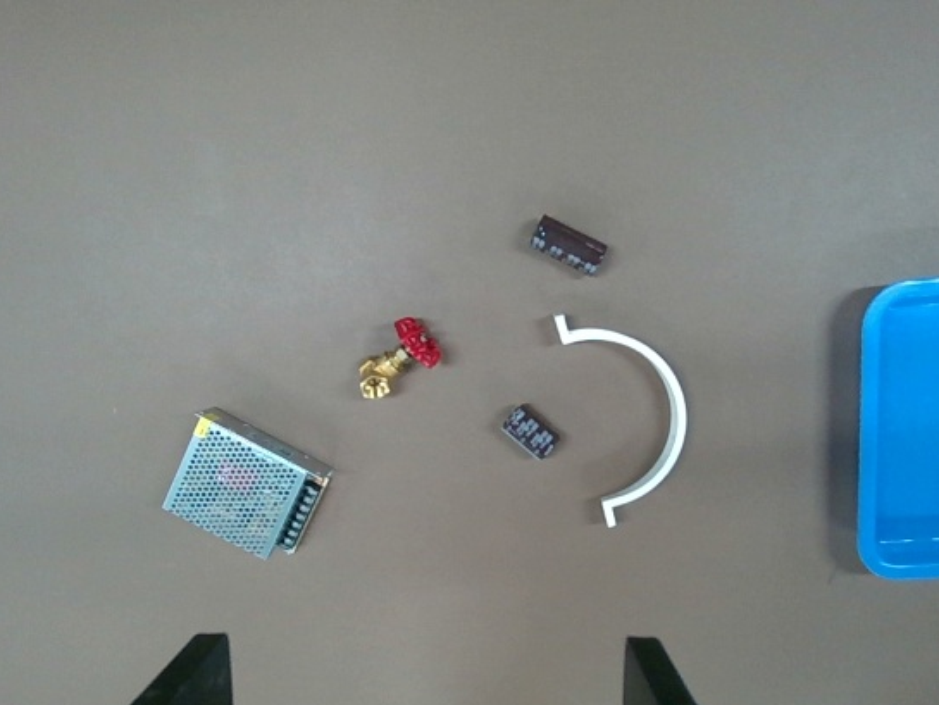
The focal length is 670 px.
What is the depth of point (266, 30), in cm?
57.1
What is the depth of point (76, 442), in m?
0.652
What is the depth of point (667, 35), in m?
0.552
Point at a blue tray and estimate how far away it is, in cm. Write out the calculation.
Location: (936, 464)
Edges: (936, 280), (936, 576)
Size in the image = 576 − 280 = 296 px
Real size ≈ 26.1 cm
Distance = focal length × real size / size in the image = 670 × 26.1 / 296 = 59.1 cm
